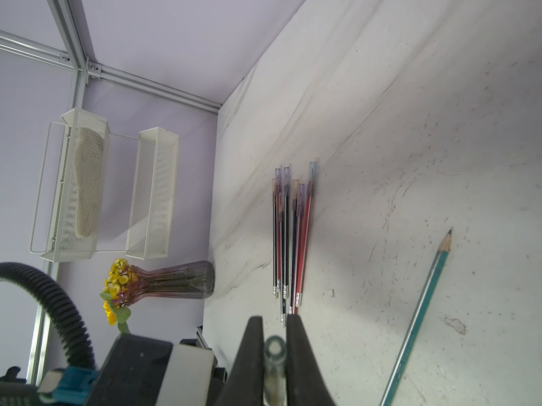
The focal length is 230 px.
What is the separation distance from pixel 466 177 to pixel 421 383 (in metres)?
0.162

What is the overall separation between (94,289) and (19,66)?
0.573 meters

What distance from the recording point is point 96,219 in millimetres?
568

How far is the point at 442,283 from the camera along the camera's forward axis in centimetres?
18.5

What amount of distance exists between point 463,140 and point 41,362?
0.913 m

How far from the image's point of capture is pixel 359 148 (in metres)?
0.267

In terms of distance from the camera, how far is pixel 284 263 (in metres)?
0.369

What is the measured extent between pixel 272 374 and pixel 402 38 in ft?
0.966

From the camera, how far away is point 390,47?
241 millimetres

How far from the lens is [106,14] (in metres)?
0.487

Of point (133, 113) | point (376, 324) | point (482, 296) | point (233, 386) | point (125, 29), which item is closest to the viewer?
point (233, 386)

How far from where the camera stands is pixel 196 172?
791mm

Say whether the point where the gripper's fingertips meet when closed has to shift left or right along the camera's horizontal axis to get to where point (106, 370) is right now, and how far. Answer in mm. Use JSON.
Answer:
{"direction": "left", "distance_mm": 67}

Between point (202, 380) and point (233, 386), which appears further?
point (202, 380)

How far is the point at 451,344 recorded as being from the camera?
17.8 centimetres

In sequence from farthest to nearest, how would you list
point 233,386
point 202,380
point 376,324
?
point 376,324
point 202,380
point 233,386

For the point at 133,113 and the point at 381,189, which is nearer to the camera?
the point at 381,189

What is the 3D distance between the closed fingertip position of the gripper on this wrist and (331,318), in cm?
21.6

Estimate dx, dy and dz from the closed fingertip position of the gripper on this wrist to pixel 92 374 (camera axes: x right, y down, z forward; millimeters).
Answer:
(-81, 22, 7)

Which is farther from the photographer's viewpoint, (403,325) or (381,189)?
(381,189)

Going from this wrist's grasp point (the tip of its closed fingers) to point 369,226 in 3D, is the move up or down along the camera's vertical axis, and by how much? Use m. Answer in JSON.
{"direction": "up", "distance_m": 0.025}

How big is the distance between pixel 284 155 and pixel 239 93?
32.3cm

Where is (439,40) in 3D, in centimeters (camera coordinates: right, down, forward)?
(15.1, -13.6, 20.1)

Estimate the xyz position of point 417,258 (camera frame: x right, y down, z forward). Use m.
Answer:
(0.131, 0.046, 0.203)

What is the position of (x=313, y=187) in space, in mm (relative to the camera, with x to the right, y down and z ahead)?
(62, -21, 331)

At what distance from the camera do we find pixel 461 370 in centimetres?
17.1

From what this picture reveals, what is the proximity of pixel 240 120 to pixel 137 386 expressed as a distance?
1.907 ft
